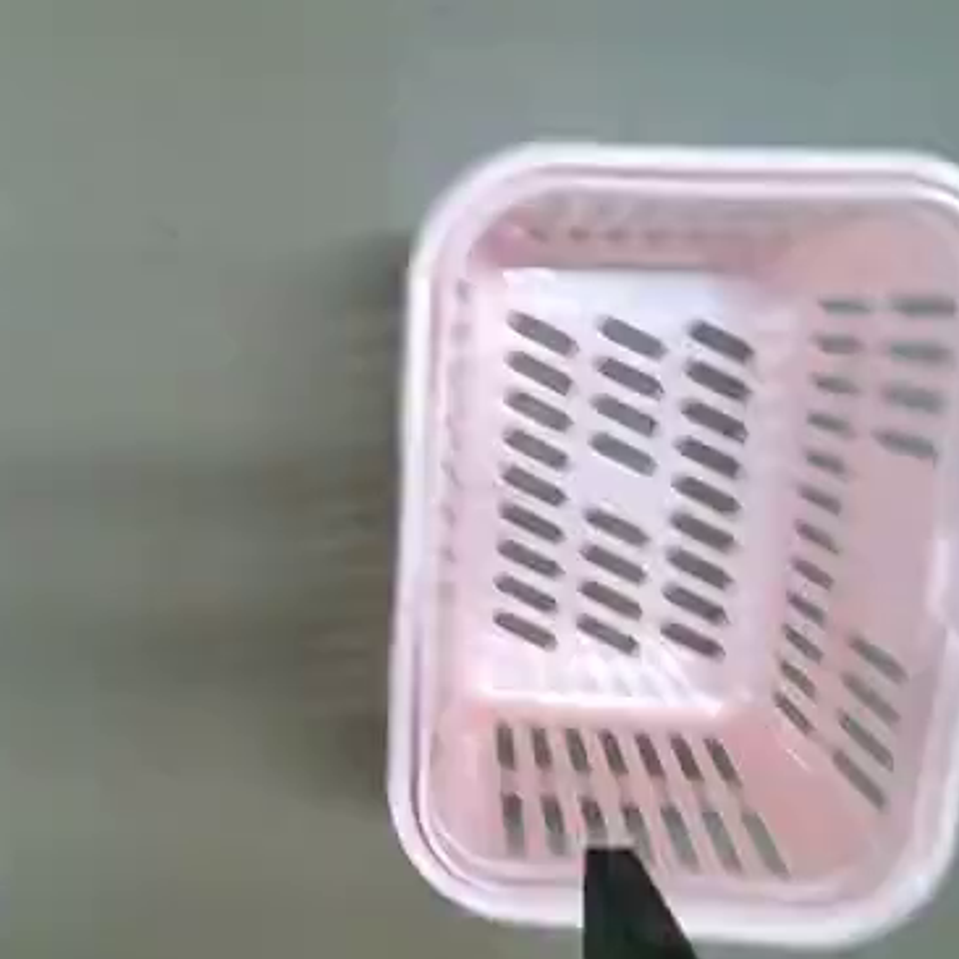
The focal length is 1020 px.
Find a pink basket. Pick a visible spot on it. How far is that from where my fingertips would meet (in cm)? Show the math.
Where the fingertips would meet: pixel (293, 857), depth ≈ 15.6 cm
Pink basket: pixel (721, 386), depth ≈ 47.6 cm
Forward = object depth − fingertip depth = 47.6 − 15.6 = 32.0 cm
Right of the fingertips ≈ 18.4 cm
Down from the fingertips ≈ -10.9 cm
Distance = √(forward² + right² + down²) = √(32.0² + 18.4² + (-10.9)²) = 38.5 cm
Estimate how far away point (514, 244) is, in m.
0.455
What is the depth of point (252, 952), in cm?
55.8
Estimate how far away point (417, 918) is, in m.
0.544
